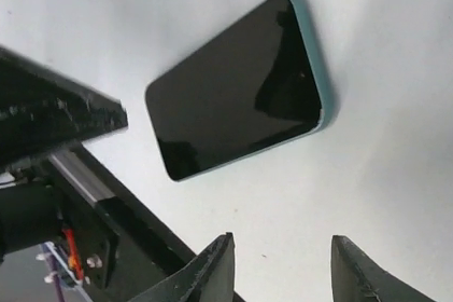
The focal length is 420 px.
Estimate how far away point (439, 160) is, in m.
0.183
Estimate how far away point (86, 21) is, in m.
0.334
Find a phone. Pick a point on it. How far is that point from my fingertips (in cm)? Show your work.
Where the fingertips would meet: at (282, 244), depth ≈ 14.9 cm
Phone: at (251, 92), depth ≈ 23.0 cm
Forward = object depth − fingertip depth = 23.0 − 14.9 = 8.1 cm
Right of the fingertips ≈ -1.8 cm
Down from the fingertips ≈ -7.4 cm
Distance = √(forward² + right² + down²) = √(8.1² + (-1.8)² + (-7.4)²) = 11.1 cm
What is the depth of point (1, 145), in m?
0.181
